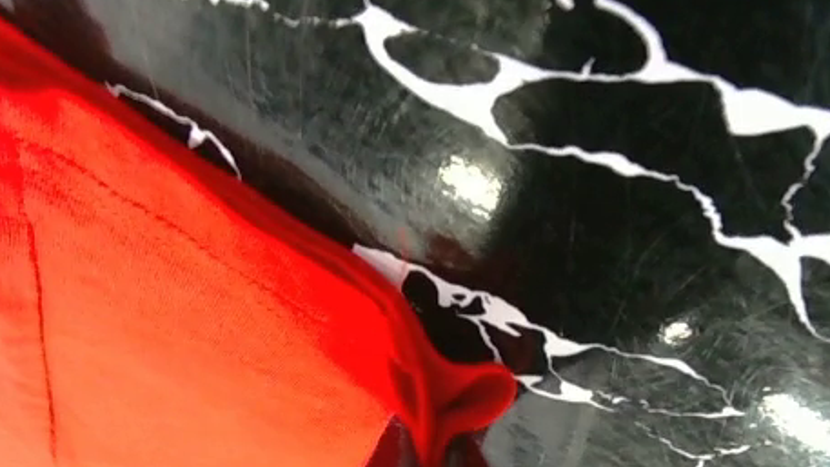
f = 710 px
Does the end effector need a leftward or rightward shift to align with the red cloth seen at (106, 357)?
left

how far is the red cloth in front of gripper along the direction its pointing
Answer in inches.
~1.4 inches

